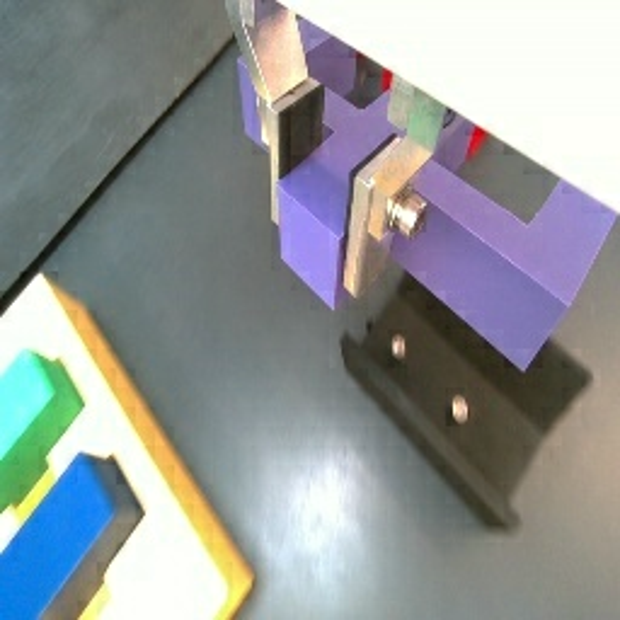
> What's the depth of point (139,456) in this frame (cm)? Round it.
23 cm
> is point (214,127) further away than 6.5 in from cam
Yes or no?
Yes
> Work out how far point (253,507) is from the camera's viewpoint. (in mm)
266 mm
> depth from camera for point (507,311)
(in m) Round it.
0.14 m
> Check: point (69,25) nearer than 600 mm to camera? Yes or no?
Yes
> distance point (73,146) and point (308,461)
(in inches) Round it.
12 in
